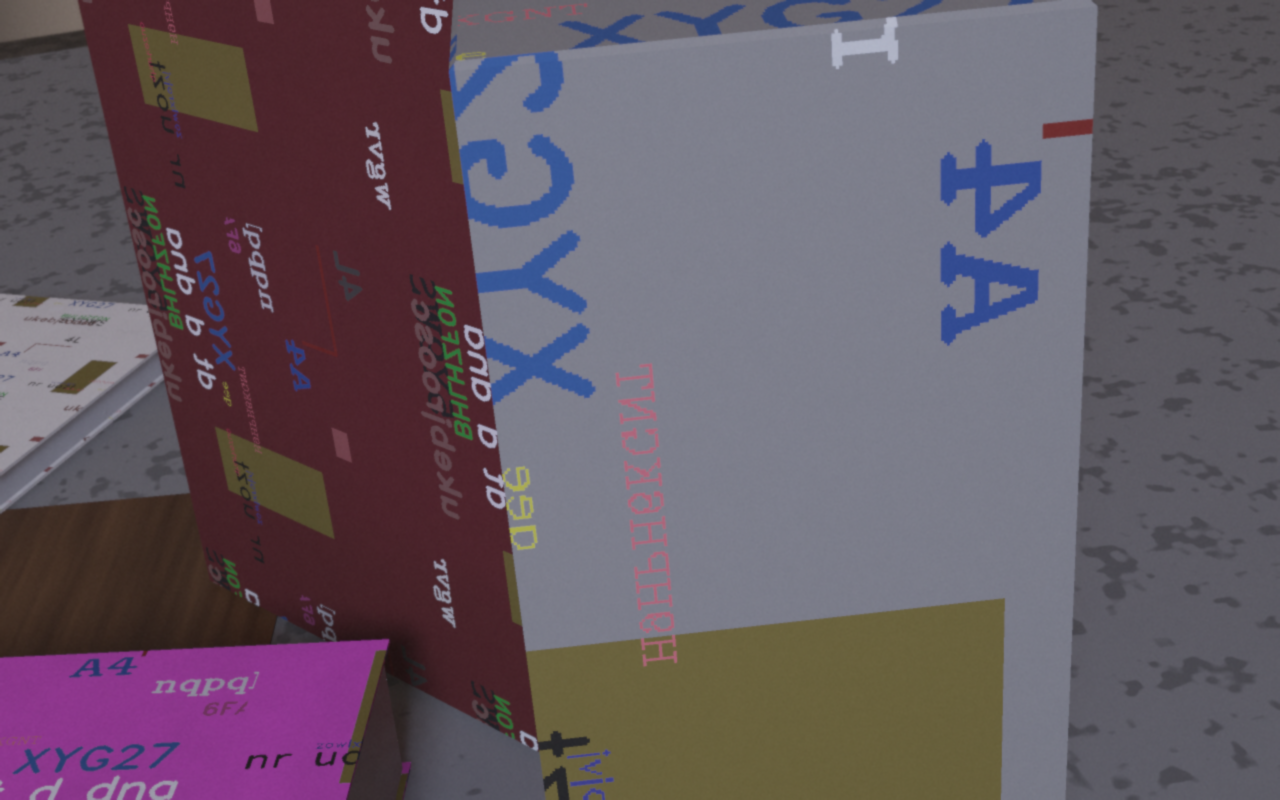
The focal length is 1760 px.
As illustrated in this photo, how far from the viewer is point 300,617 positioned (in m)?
0.438

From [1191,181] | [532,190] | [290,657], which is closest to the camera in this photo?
[532,190]

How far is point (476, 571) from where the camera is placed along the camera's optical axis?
0.377 m

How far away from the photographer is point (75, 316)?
601 mm

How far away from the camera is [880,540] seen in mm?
212

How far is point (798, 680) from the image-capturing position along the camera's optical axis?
0.725 ft

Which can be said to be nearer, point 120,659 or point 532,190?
point 532,190

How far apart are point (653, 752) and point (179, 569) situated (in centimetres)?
27.7

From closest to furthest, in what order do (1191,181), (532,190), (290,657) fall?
(532,190), (290,657), (1191,181)

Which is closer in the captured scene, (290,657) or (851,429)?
(851,429)

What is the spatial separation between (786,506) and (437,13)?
0.469ft

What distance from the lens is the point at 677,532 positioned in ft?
0.688

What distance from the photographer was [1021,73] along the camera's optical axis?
187 millimetres

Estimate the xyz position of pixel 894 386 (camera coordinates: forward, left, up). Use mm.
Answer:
(203, -29, 2)

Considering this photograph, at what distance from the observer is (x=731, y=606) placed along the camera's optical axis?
0.215m

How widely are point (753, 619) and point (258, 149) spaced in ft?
0.642

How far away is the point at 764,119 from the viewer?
0.614 feet

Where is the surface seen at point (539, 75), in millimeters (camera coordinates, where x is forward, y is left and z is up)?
(183, 10, 34)

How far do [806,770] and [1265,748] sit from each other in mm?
185

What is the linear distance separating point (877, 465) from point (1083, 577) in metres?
0.245

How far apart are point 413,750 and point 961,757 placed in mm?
194

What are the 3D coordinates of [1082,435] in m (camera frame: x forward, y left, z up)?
(0.498, -0.125, -0.010)
